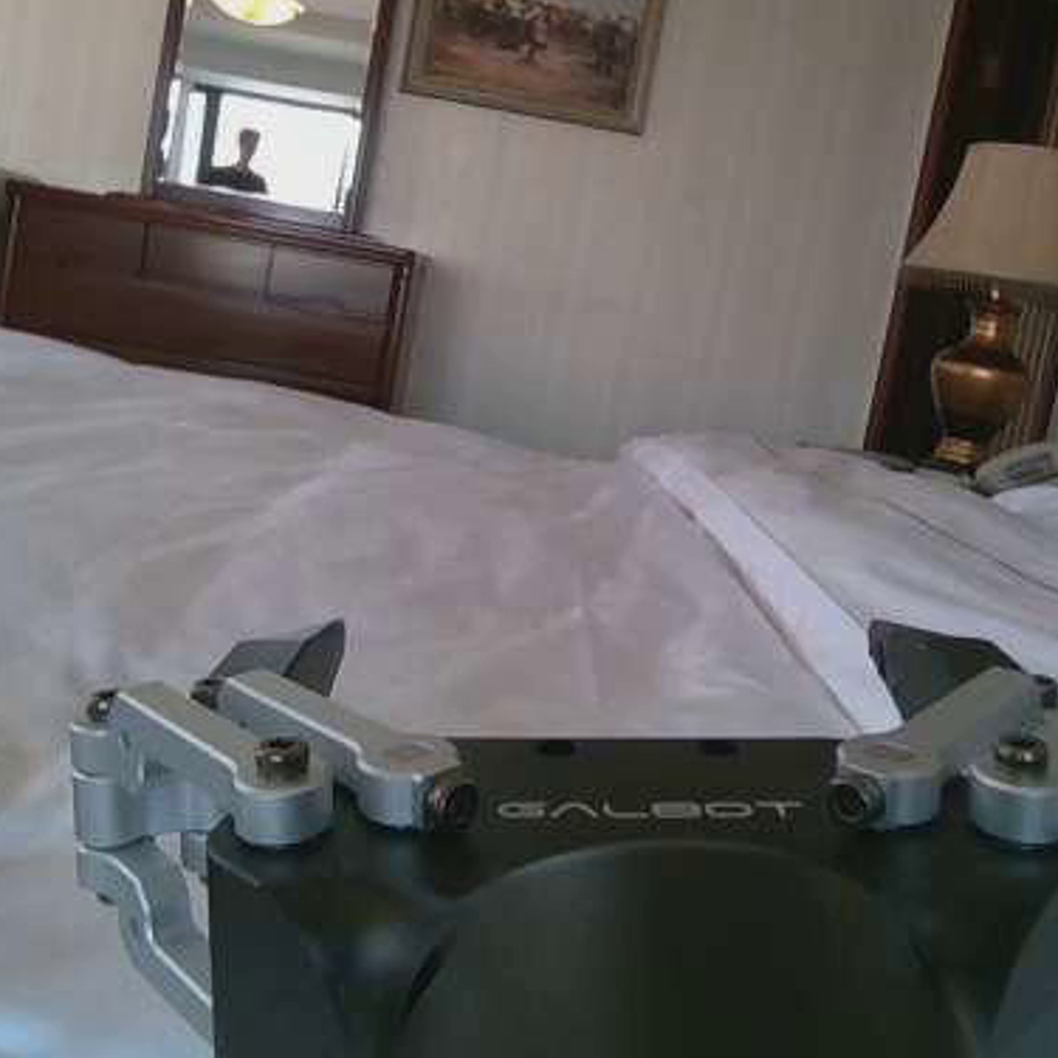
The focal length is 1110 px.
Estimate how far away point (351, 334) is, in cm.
316.8
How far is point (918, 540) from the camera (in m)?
0.93
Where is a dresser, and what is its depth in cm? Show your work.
Position in the image: (165, 283)
Opposite edges: (6, 252), (405, 328)
Size in pixels = sqrt((405 - 6)**2 + (328 - 252)**2) = 406 px
Real size ~ 114.4 cm
Depth = focal length * real size / size in pixels = 1110 * 114.4 / 406 = 312.8 cm
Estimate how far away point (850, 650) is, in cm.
72.0
